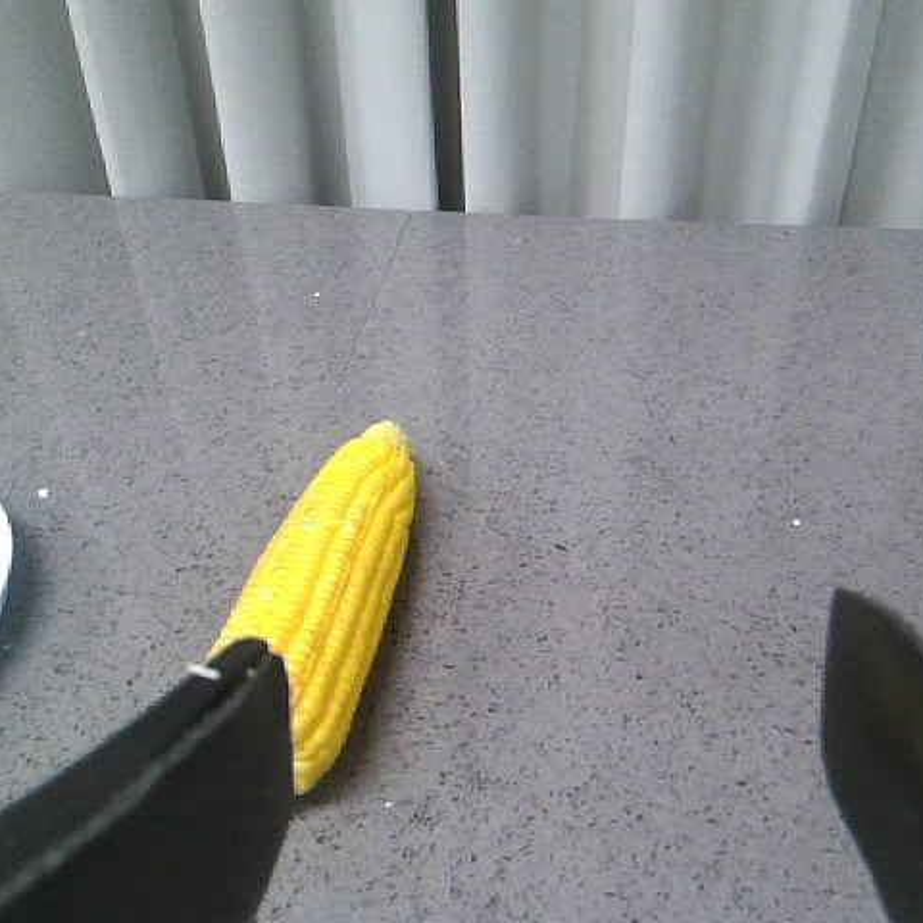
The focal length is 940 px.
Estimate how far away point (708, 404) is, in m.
0.497
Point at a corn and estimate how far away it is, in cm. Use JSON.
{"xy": [316, 595], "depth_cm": 31.4}
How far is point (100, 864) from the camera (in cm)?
7.2
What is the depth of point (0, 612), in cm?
36.6
